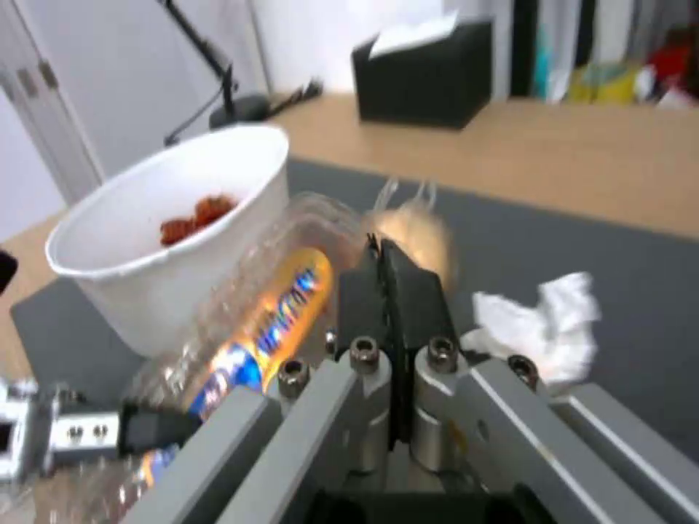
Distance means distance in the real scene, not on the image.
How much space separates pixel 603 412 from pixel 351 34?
0.82m

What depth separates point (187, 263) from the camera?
268 mm

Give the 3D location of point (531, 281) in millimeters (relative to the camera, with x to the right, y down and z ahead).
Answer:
(149, 13, 289)

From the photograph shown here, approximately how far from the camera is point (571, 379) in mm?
207

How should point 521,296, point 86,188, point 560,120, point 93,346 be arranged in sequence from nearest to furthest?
1. point 521,296
2. point 93,346
3. point 560,120
4. point 86,188

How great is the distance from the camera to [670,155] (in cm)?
35.3

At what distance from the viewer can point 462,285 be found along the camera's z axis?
30.3cm

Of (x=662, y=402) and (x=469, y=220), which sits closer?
(x=662, y=402)

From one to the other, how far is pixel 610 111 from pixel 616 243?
0.22 metres

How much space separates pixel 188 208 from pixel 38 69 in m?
0.67

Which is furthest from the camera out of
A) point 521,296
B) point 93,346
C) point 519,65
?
point 519,65

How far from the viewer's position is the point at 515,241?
1.058 ft

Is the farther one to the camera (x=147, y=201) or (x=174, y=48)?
(x=174, y=48)

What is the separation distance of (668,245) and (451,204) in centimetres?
18.2

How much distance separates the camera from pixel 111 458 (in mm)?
178

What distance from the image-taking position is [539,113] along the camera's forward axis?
485 mm

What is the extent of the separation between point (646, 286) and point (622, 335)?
0.05 m

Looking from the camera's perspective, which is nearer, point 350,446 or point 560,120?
point 350,446

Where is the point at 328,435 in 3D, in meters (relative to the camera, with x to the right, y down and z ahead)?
(-0.004, 0.025, 0.067)

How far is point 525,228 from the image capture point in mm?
331

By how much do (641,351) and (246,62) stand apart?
1017mm

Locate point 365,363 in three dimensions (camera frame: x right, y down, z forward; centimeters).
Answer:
(0.4, 2.0, 9.0)

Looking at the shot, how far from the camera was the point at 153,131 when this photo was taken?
1016 mm
